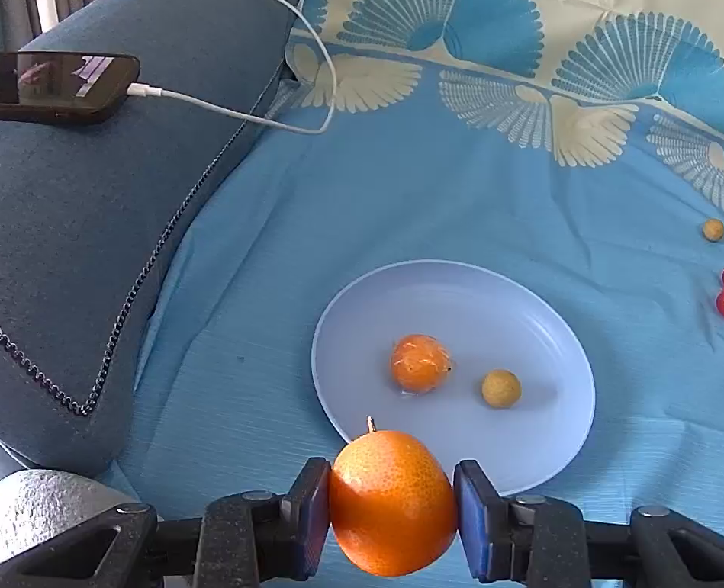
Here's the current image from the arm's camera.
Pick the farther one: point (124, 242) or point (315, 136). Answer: Point (315, 136)
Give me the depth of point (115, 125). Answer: 339 millimeters
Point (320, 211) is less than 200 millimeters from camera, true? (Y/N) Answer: N
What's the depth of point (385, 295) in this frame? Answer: 426 millimeters
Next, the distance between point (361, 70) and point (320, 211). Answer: 282 millimeters
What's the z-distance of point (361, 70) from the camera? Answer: 687 millimeters
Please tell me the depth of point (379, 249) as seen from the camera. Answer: 477 millimeters
